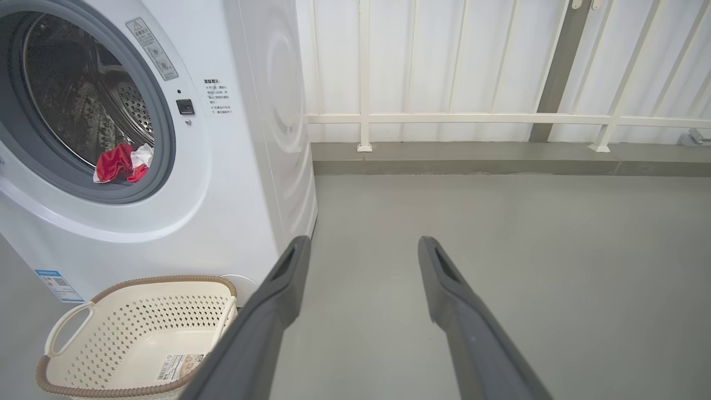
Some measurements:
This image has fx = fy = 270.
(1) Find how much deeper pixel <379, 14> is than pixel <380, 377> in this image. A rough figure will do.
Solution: 0.60 m.
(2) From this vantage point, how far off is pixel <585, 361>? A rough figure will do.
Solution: 0.50 m.
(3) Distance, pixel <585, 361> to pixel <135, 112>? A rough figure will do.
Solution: 1.09 m.
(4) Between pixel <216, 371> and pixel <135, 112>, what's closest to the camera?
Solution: Pixel <216, 371>.
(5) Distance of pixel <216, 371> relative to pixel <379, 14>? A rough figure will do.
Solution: 1.32 m.
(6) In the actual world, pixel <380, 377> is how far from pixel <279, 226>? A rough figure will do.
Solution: 0.34 m.
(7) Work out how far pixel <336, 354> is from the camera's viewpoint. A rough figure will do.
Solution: 0.54 m.
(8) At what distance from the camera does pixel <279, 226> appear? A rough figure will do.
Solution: 0.55 m.
